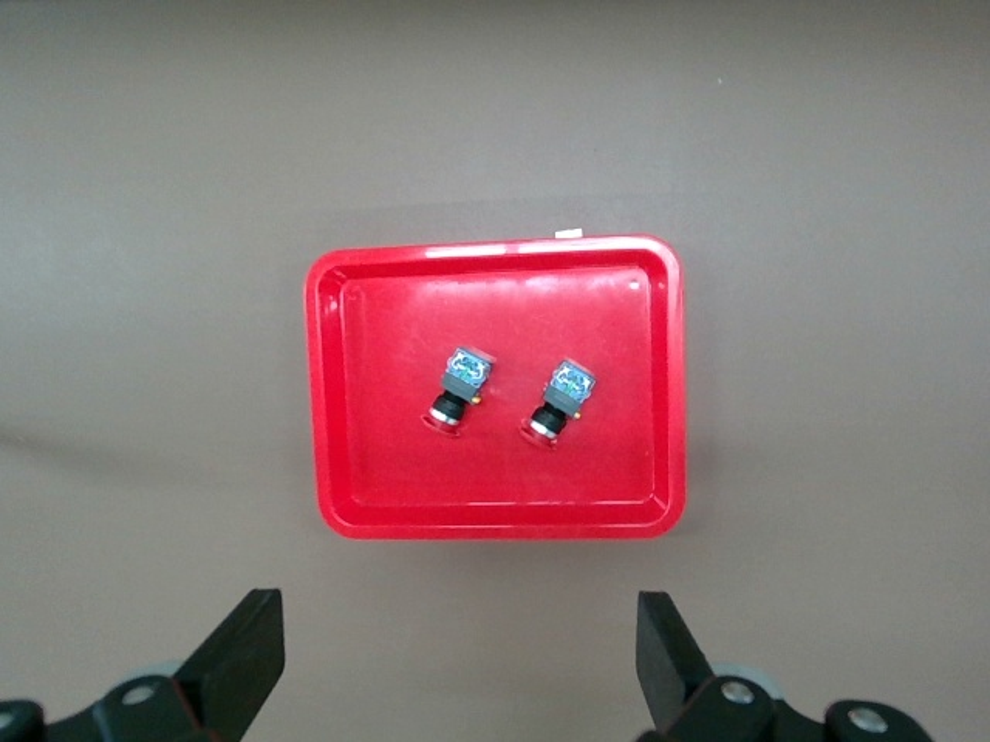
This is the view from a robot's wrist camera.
the red tray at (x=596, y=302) horizontal side vs hand	right
Wrist image vertical direction from the gripper axis for the red tray	up
the red tray forward separation from the jaw tips along the gripper's axis	38.8 centimeters
